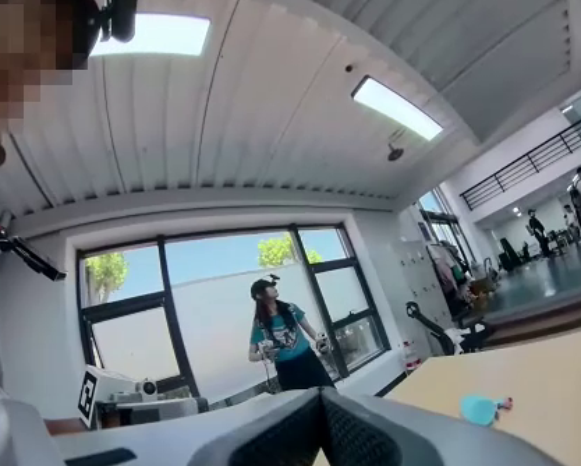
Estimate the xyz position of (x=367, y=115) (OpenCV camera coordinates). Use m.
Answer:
(0.728, -1.227, 2.022)

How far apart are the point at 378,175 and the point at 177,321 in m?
3.19

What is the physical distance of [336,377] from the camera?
2.19 m

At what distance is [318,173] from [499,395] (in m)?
2.70

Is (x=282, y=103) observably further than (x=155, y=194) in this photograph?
No

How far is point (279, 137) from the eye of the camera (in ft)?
6.75

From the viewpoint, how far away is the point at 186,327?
193.3cm

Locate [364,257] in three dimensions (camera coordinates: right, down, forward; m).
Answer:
(1.115, 0.346, 3.072)

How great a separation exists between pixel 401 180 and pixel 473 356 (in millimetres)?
3187

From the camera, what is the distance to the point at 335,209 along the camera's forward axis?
10.312 ft

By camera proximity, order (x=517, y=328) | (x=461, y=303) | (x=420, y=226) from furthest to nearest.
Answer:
1. (x=420, y=226)
2. (x=461, y=303)
3. (x=517, y=328)

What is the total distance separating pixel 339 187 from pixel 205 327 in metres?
2.52

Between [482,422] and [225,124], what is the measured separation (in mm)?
2289

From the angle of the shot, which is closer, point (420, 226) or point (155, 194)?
point (155, 194)

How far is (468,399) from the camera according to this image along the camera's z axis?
335mm

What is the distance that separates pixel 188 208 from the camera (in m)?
2.20

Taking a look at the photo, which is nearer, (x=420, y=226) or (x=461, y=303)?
(x=461, y=303)

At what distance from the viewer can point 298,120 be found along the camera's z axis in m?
1.94

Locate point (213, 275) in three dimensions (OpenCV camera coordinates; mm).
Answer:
(-873, 452, 2334)

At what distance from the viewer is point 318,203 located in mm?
2923

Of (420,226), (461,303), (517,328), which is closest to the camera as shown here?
(517,328)

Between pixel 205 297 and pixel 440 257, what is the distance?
3740 millimetres

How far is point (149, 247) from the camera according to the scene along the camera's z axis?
2.20m
